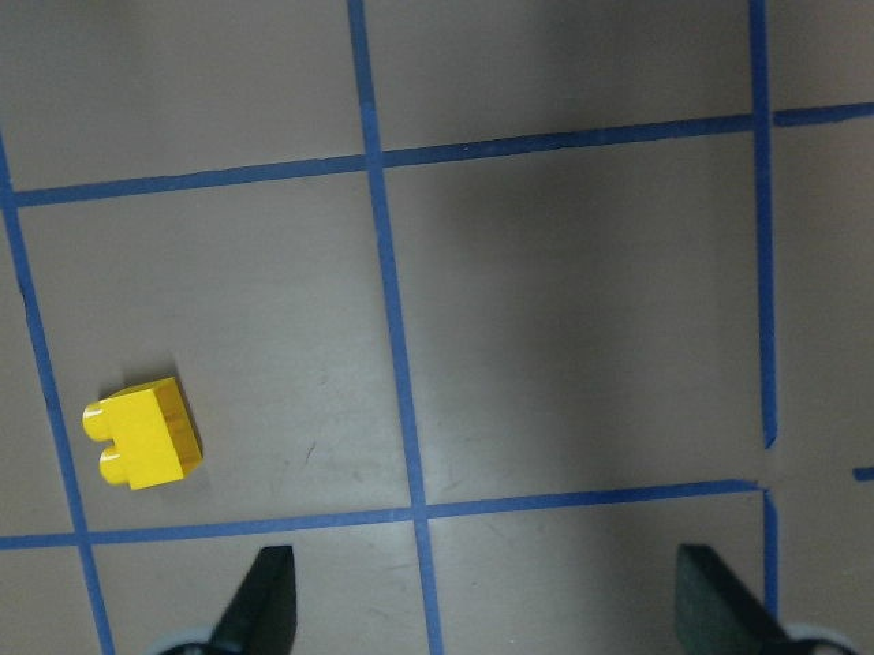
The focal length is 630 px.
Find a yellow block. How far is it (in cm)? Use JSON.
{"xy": [156, 450], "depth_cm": 40.2}
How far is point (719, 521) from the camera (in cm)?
43.5
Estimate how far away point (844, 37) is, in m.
0.38
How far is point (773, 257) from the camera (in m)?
0.40
